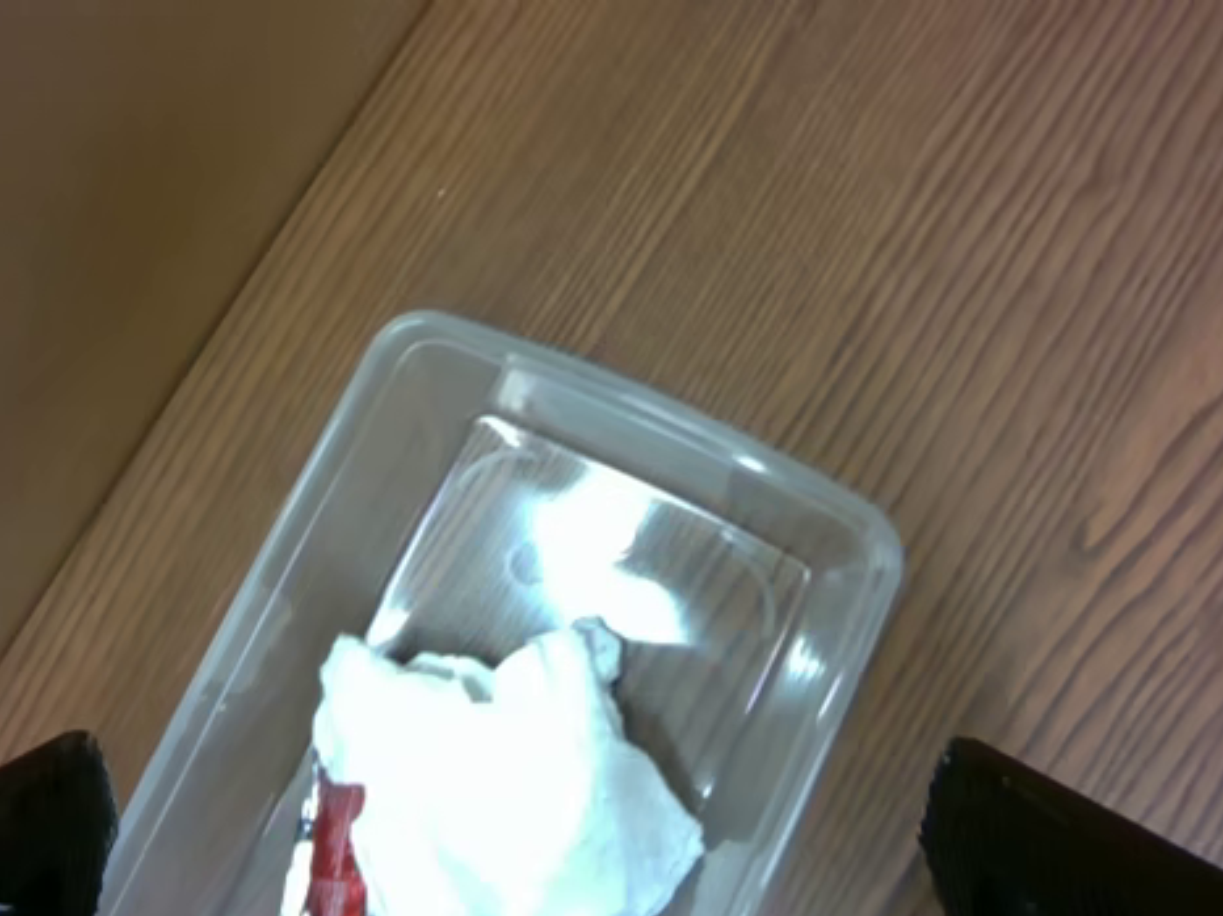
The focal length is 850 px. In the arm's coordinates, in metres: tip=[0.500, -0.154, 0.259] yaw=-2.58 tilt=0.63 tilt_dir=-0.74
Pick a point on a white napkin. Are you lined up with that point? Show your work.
White napkin: pixel (526, 830)
Going straight down, the gripper lands at: (639, 667)
Offset right in the image ≈ -0.040 m
Offset up in the image ≈ -0.058 m
Image right, in the arm's axes = (cos(yaw), sin(yaw)) = (cos(-2.58), sin(-2.58)) = (-0.846, -0.533)
Image up, in the arm's axes = (-sin(yaw), cos(yaw)) = (0.533, -0.846)
Move = offset right * image right + offset up * image up = -0.040 * (-0.846, -0.533) + (-0.058) * (0.533, -0.846) = (0.003, 0.070) m
Target = tip + move = (0.500, -0.154) + (0.003, 0.070) = (0.503, -0.084) m
Length of the move = sqrt(0.003^2 + 0.070^2) = 0.070 m
Lined up (within 0.02 m)? 0.070 >= 0.02, so no
